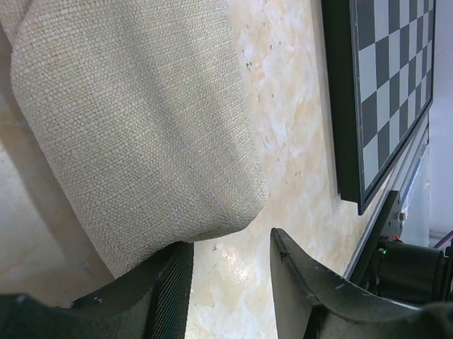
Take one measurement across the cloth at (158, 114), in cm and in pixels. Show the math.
Actual size ≈ 6.9 cm
Endpoints: (38, 142), (243, 96)
Apparent size = √((243 - 38)² + (142 - 96)²) = 210 px
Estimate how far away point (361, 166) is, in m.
0.269
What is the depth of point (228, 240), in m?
0.178
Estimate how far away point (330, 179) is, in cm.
27.3
